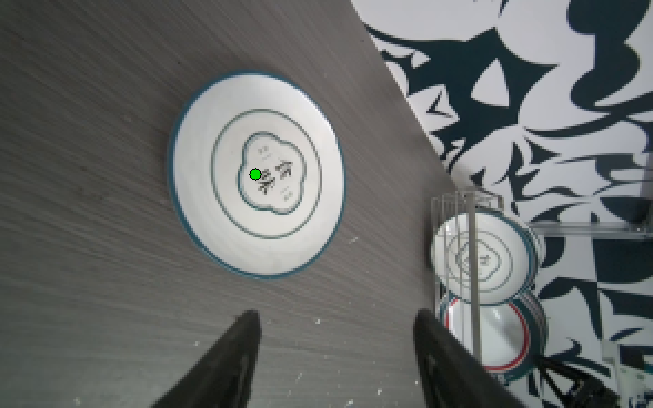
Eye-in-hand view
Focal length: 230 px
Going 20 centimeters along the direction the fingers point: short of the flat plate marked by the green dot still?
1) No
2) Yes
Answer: 1
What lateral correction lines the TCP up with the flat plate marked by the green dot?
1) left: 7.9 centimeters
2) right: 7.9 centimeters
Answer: 1
